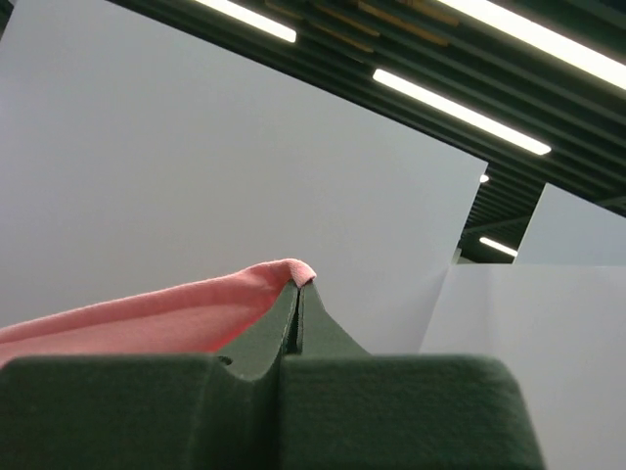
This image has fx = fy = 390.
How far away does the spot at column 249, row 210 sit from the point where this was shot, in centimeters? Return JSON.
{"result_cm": 88.4}
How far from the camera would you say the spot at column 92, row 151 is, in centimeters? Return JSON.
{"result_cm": 83.2}
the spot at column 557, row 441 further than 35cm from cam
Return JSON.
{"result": true}
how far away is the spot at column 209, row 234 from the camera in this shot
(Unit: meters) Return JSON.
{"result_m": 0.874}
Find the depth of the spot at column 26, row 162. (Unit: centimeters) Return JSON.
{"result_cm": 81.3}
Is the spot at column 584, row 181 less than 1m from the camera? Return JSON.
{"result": false}
